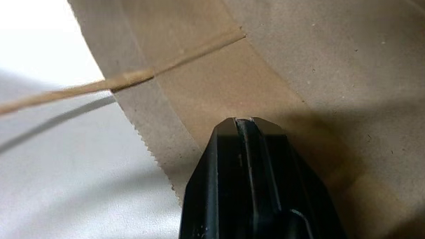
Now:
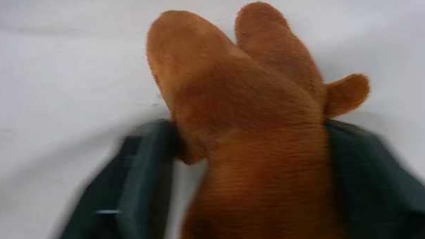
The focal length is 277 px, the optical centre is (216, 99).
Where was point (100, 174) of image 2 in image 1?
on the gripper
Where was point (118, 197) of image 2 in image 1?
on the gripper
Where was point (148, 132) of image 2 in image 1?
on the gripper
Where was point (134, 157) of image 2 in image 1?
on the gripper
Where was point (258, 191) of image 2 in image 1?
out of view
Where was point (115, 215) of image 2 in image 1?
on the gripper
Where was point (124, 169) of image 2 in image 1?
on the gripper
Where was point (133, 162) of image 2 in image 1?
on the gripper
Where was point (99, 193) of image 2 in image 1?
on the gripper
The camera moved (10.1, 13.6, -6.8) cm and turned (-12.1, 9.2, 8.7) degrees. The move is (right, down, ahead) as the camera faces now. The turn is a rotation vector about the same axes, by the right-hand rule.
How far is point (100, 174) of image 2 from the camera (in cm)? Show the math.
Same point in image 1: it moves with the camera, so can't triangulate
Depth by eye ≈ 6.4 cm
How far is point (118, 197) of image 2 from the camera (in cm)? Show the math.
Same point in image 1: it moves with the camera, so can't triangulate
Depth by eye ≈ 6.0 cm
